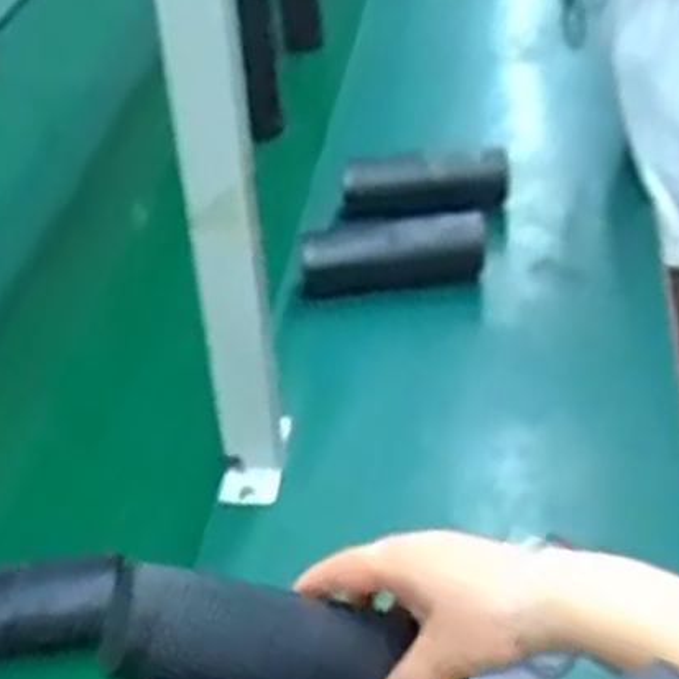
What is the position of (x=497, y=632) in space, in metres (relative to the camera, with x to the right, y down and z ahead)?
(0.065, 0.120, 0.508)

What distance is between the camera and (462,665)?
0.523 m

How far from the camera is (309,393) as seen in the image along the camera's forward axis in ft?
3.493

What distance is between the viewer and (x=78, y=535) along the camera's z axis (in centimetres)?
97.8

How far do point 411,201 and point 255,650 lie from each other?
31.61 inches

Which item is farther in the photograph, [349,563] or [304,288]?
[304,288]

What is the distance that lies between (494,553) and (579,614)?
0.179 feet

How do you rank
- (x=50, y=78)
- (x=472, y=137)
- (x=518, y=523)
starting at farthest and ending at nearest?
(x=472, y=137), (x=50, y=78), (x=518, y=523)

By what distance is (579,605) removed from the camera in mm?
500

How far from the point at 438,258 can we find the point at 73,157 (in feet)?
2.153

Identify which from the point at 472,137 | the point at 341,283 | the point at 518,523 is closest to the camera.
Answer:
the point at 518,523

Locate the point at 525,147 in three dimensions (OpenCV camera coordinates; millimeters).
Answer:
(258, -266, 1765)

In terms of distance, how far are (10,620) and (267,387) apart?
0.816 ft

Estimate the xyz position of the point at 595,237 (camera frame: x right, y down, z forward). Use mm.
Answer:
(248, -98, 1223)

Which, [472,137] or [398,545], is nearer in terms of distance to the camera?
[398,545]

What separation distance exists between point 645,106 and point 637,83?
2.8cm

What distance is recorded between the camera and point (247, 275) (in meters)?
0.852

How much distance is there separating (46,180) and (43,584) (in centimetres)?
96.4

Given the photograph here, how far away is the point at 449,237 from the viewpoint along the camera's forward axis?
3.801ft

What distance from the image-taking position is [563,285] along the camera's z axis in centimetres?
116.6

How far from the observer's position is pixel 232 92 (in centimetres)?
77.0

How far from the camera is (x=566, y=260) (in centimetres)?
118.0
